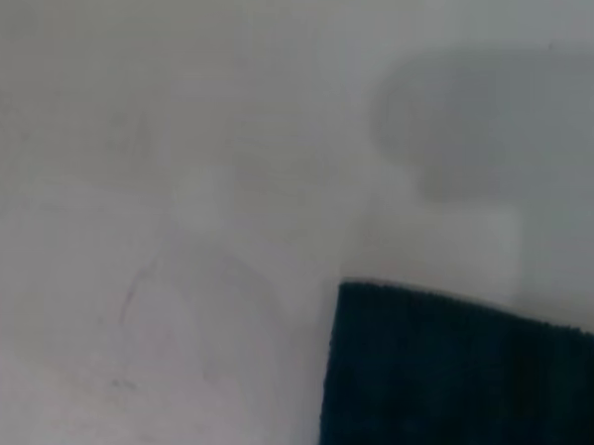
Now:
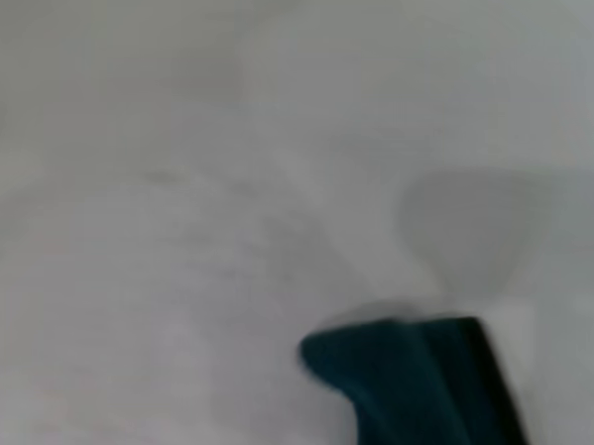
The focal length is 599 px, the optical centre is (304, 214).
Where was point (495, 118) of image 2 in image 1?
out of view
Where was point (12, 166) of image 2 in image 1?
out of view
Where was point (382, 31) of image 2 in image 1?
out of view
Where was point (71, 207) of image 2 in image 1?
out of view
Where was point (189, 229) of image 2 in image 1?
out of view
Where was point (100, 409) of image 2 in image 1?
out of view
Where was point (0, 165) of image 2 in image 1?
out of view
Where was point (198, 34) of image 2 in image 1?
out of view
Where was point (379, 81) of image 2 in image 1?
out of view
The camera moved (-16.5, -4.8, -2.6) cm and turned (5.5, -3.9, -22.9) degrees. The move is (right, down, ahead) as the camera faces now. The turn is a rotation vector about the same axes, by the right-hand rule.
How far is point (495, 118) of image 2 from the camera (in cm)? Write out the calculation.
Same point in image 1: out of view, so can't triangulate
Estimated depth ≈ 26.2 cm
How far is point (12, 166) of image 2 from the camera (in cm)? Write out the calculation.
Same point in image 1: out of view, so can't triangulate
Estimated depth ≈ 25.3 cm
